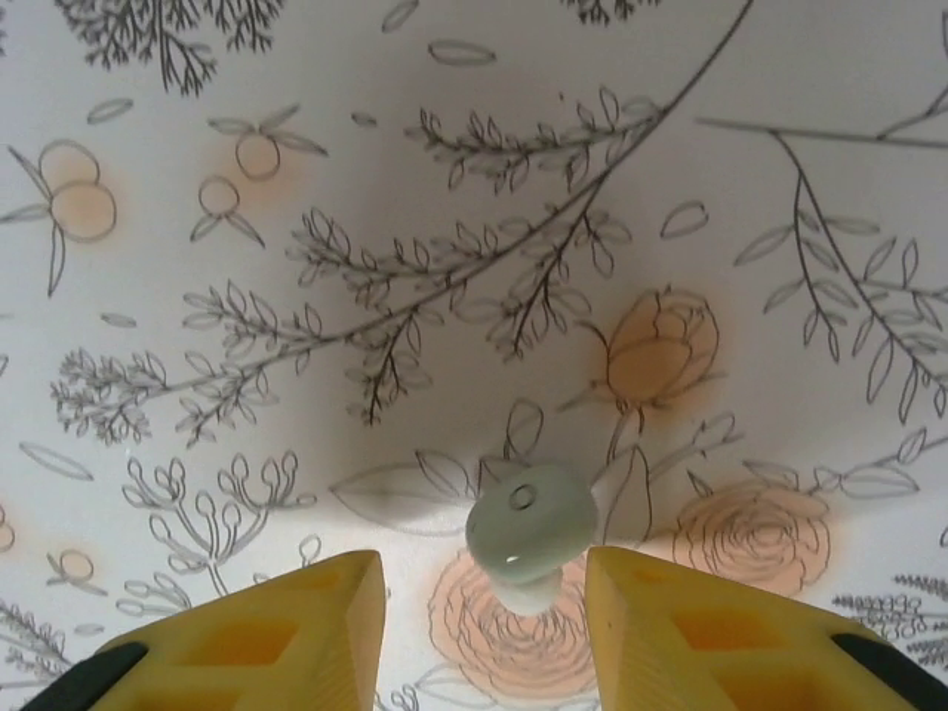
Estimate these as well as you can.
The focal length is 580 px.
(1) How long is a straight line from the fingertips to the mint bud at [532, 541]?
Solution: Around 11mm to the mint bud at [532, 541].
